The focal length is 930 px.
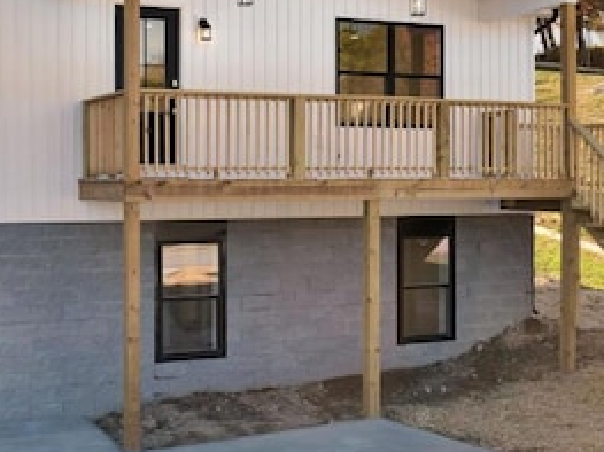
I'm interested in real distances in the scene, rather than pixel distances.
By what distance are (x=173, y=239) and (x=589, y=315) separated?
299 inches

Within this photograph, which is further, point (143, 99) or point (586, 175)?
point (586, 175)

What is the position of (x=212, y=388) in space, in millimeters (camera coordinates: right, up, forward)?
(-1145, -2084, 11733)

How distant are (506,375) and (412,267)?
1.93 metres

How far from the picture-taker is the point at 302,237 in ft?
41.0

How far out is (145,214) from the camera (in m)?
11.0

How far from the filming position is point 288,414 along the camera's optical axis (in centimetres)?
1123

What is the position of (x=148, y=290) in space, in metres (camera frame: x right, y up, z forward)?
(-1.91, -0.80, 11.36)

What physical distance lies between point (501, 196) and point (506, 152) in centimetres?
82

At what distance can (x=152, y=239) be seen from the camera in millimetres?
11449

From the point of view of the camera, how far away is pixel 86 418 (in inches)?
426

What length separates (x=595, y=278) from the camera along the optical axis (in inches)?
768

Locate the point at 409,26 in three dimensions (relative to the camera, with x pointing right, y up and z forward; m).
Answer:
(1.44, 2.73, 13.20)

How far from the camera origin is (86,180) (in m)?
10.5

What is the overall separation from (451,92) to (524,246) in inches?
104

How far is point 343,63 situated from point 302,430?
502 centimetres

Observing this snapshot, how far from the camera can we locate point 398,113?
1286 cm

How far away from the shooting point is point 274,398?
465 inches

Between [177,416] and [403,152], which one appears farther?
[403,152]

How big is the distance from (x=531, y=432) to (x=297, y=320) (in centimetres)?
342

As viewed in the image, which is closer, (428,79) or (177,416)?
(177,416)
